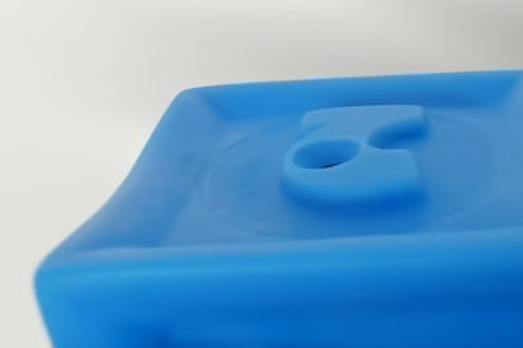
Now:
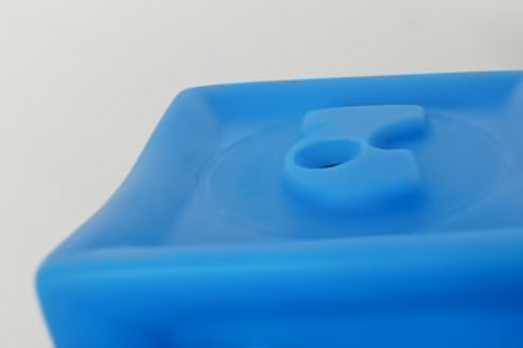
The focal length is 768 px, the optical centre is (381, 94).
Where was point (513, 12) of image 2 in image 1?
out of view
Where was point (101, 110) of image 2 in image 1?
out of view
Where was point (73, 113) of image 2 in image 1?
out of view
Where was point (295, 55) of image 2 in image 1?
out of view
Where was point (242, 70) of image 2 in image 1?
out of view
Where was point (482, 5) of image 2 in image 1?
out of view
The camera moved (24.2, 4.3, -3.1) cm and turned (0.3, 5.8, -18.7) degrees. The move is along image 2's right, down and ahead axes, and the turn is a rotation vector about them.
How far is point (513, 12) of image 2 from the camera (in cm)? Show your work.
Same point in image 1: out of view, so can't triangulate
Depth ≈ 27.0 cm
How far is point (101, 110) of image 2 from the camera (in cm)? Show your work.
Same point in image 1: out of view, so can't triangulate
Depth ≈ 27.9 cm
